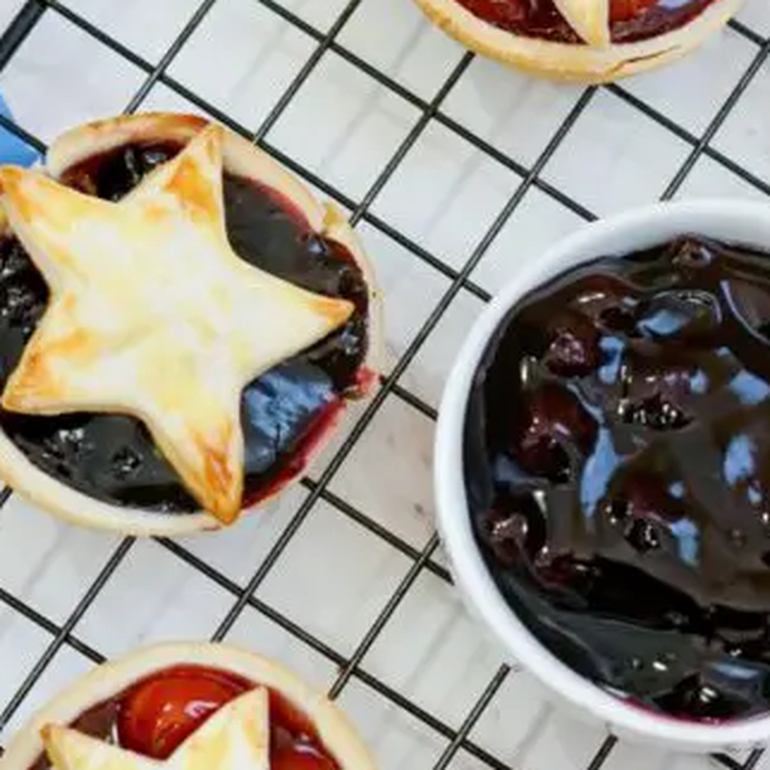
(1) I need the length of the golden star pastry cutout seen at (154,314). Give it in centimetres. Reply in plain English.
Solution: That's around 6.7cm.
